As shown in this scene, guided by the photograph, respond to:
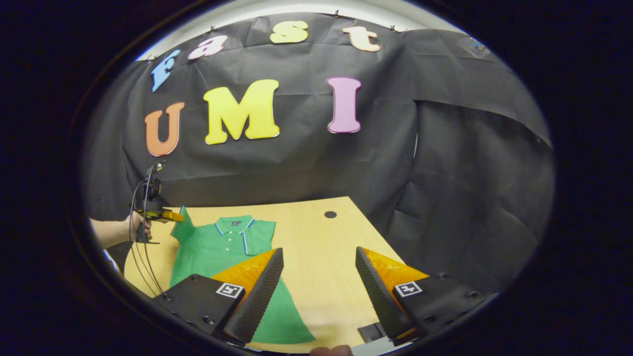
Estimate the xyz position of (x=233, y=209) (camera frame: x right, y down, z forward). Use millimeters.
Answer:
(-418, 156, 701)

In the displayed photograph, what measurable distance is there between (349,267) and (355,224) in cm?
23.3

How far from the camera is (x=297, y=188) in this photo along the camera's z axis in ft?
2.53

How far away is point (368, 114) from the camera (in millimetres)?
664

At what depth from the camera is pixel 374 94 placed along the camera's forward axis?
623mm

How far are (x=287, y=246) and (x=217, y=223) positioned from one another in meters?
0.34

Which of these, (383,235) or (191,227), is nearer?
(191,227)

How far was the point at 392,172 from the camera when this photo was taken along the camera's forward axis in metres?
0.80

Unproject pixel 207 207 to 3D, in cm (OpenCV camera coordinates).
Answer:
(-59.2, 15.7, 69.8)

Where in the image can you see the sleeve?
(183,228)

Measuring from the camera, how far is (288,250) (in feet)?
1.54

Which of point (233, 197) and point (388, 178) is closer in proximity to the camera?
point (233, 197)

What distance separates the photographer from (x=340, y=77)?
576 mm

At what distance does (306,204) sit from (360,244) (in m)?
0.36

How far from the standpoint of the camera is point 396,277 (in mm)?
80

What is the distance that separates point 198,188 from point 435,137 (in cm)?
124.9

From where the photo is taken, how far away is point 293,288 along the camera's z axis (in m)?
0.32

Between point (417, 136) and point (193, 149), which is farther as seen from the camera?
point (417, 136)

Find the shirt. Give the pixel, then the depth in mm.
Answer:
(222, 247), 445 mm
